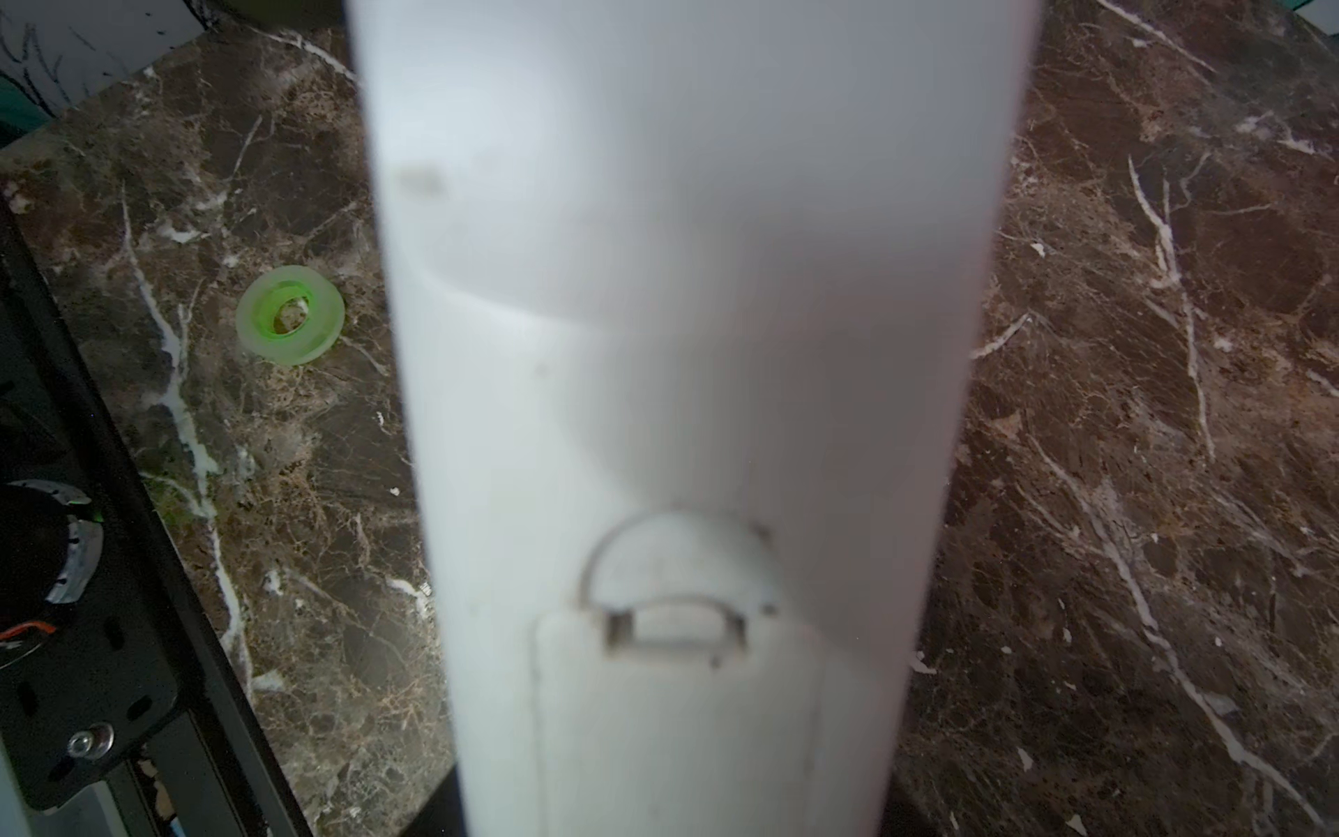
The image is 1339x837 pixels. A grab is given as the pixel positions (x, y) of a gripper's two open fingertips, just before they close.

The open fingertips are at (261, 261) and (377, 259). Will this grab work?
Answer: No

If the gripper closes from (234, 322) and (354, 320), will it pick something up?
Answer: Yes

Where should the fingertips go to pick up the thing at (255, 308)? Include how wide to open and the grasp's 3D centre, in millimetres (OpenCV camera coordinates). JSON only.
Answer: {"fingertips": [[249, 375], [339, 264]], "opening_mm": 73, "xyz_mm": [-204, -60, 259]}

